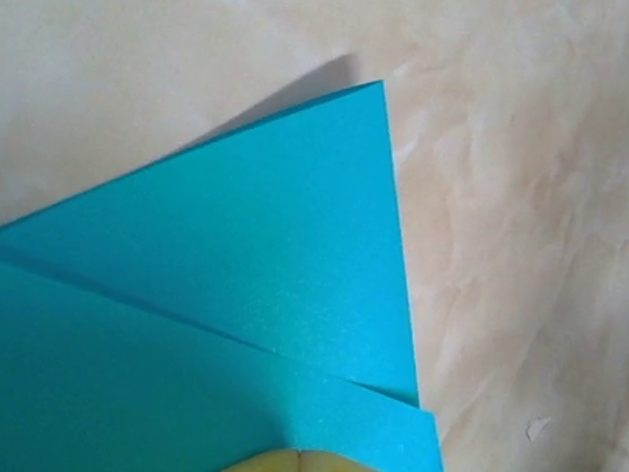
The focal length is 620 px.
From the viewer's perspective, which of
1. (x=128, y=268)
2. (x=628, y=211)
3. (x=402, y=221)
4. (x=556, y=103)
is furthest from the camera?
(x=628, y=211)

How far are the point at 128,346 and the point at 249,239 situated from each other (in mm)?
21

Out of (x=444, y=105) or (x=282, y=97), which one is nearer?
(x=282, y=97)

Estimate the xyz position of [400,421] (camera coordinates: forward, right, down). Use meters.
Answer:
(0.106, 0.015, 0.032)

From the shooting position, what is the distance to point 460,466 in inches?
5.43

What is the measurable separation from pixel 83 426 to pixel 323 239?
4.1cm

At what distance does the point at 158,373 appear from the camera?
0.070 m

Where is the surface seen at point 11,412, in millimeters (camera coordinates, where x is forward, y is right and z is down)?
(58, -30, 17)

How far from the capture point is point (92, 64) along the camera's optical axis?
0.207 ft

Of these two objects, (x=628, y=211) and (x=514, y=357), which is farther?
(x=628, y=211)

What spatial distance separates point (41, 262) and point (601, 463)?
219 mm

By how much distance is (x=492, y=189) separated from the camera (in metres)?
0.128

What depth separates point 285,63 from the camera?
0.082 m

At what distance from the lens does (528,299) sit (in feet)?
0.493

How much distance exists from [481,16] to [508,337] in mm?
72

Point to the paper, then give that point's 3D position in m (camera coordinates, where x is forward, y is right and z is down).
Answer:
(117,379), at (0.066, -0.022, 0.016)

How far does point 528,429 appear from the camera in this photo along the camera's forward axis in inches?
6.42

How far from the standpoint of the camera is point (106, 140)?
65mm
